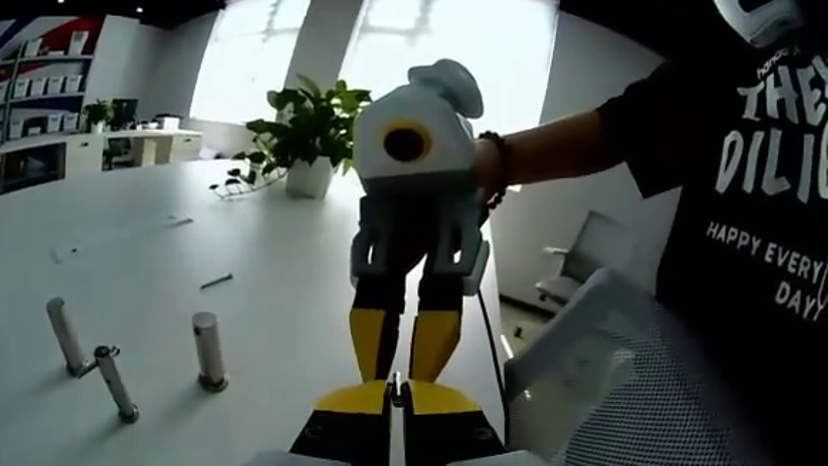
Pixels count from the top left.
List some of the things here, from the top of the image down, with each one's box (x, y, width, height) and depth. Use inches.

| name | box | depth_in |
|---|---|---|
| green potted plant | [227, 76, 144, 122] | 30.1 |
| gray mesh chair | [536, 211, 98, 95] | 67.7 |
| metal cylinder | [192, 312, 37, 81] | 7.5 |

